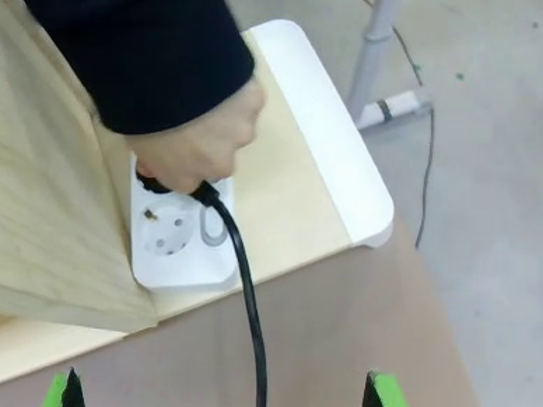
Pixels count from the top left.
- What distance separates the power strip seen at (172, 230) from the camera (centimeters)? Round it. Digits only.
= 33
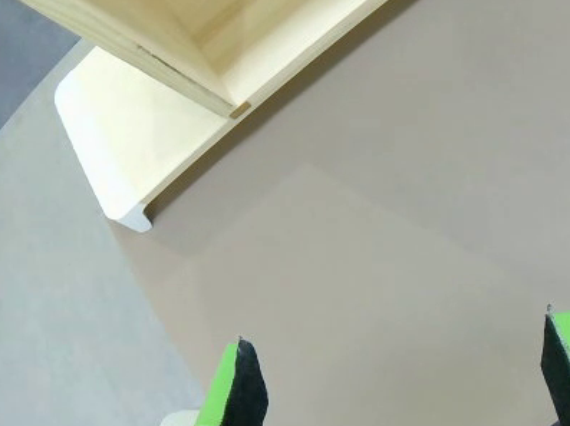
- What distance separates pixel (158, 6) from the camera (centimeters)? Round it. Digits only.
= 45
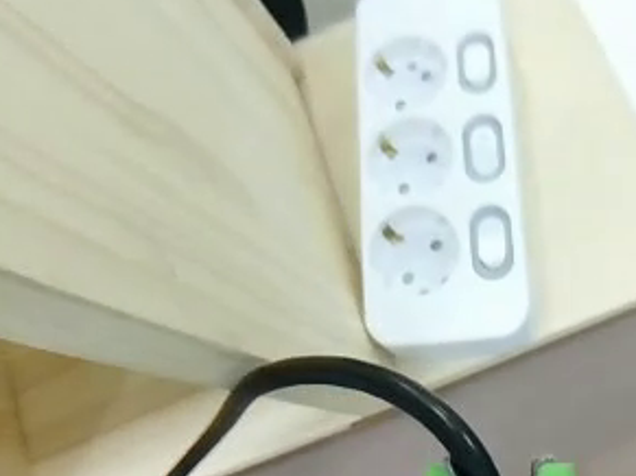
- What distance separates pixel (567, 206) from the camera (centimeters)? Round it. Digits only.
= 35
